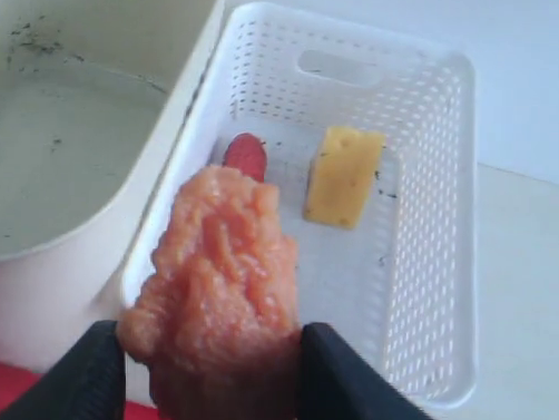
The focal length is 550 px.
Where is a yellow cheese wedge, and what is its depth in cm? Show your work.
Pixel: (344, 176)
Edge pixels: (310, 168), (372, 184)
Apparent span = √((372 - 310)² + (184 - 168)²) = 64 px
Real span ≈ 3.7 cm
Depth = focal length × real span / apparent span = 550 × 3.7 / 64 = 31.8 cm
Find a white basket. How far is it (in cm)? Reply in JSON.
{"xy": [422, 220], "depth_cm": 31.0}
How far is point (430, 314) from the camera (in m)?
0.26
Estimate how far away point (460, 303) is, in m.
0.24
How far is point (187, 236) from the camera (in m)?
0.12
